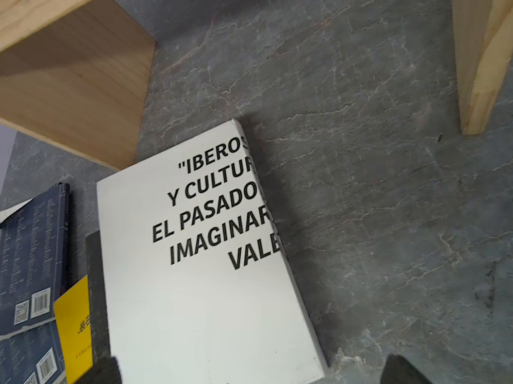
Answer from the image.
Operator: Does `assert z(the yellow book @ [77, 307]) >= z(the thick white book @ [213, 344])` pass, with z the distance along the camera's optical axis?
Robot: yes
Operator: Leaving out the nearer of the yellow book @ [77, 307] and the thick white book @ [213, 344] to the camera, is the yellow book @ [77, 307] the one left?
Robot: yes
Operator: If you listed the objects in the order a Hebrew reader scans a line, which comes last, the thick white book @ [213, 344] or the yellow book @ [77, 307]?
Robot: the yellow book
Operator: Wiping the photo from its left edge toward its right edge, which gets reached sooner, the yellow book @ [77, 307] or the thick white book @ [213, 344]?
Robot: the yellow book
